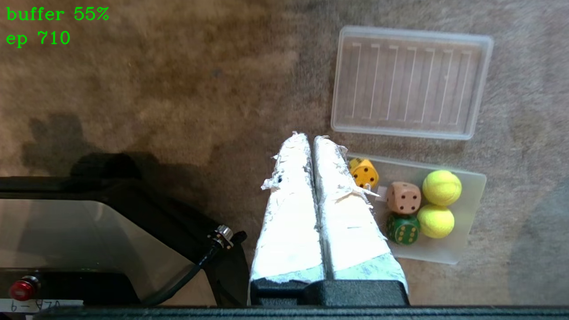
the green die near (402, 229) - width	61 millimetres.
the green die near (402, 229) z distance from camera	545 millimetres.
